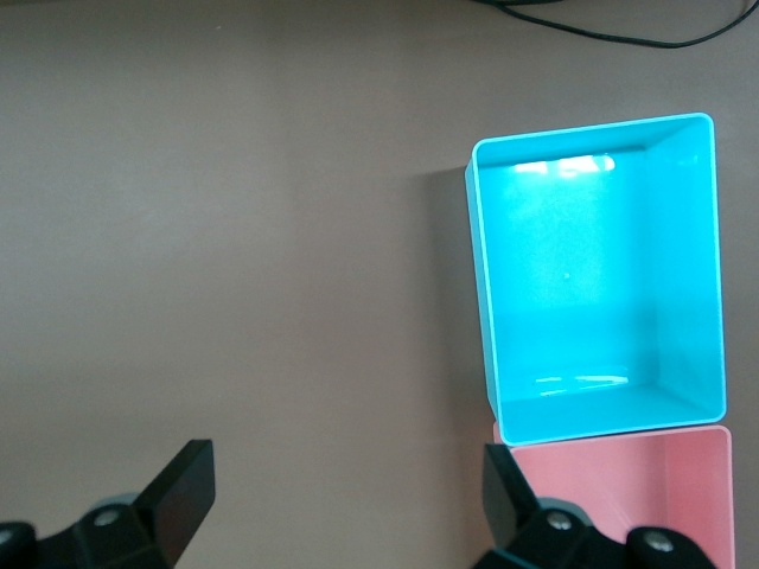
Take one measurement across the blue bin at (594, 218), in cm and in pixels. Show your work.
Physical size ≈ 32.3 cm
Opposite edges: (586, 127), (618, 431)
Apparent size = √((618 - 586)² + (431 - 127)²) = 306 px
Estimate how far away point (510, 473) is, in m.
0.126
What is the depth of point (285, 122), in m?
0.551
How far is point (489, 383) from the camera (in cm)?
55.5
